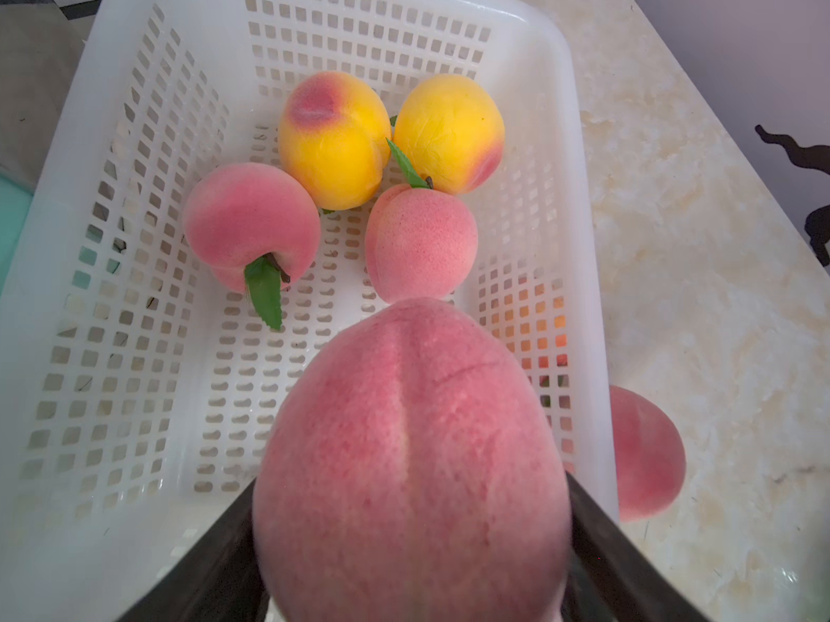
- the large yellow peach seen at (336, 120) width (real): 0.069 m
- the large yellow peach seen at (336, 120) distance from lens: 0.211 m
- the pink peach seen at (412, 513) z distance from camera: 0.060 m
